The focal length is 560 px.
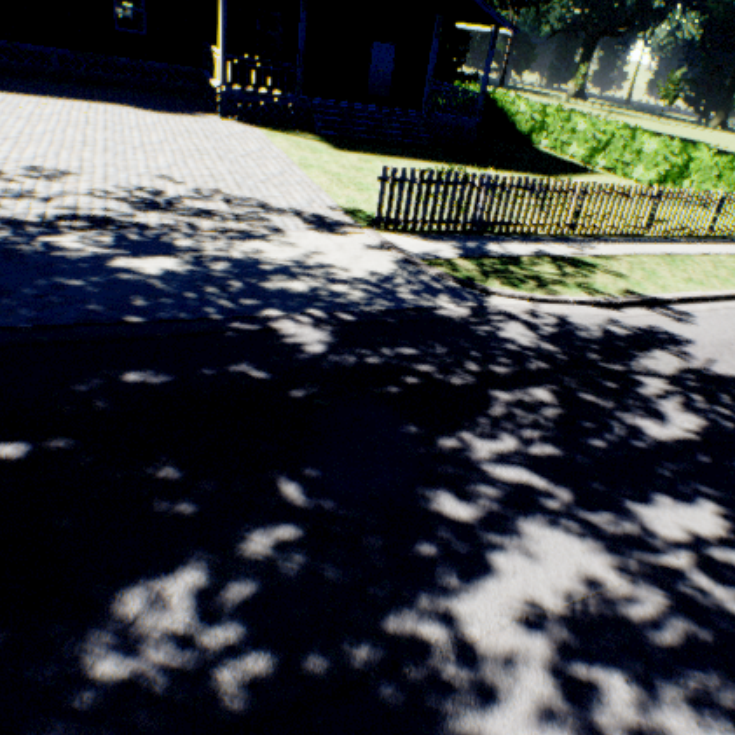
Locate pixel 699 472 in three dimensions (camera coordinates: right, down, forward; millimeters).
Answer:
(3412, 1070, 5456)

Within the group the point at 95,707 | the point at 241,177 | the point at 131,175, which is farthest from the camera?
the point at 241,177

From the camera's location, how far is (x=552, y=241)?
11608mm

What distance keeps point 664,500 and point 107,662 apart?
4530 mm

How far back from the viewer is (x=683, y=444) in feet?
19.2

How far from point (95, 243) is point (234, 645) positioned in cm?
682

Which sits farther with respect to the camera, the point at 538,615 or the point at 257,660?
the point at 538,615

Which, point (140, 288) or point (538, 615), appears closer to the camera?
point (538, 615)

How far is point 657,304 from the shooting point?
946 cm

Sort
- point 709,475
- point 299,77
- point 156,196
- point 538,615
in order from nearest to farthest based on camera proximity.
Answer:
point 538,615 < point 709,475 < point 156,196 < point 299,77

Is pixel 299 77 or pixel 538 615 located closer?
pixel 538 615

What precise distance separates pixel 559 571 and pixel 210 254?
674 cm

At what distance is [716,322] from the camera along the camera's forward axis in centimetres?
910

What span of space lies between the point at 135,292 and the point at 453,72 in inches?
1197

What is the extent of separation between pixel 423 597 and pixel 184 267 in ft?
19.3

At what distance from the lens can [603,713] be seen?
3.41m

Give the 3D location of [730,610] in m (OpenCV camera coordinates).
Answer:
(2.77, 1.84, 4.09)

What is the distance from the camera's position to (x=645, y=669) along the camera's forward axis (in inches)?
144

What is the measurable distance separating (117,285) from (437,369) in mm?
4165

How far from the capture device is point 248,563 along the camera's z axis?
13.6 feet

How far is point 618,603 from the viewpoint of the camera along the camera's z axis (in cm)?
407

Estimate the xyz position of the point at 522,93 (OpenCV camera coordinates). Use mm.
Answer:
(20707, -36568, 69838)

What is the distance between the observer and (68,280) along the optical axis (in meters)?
7.35
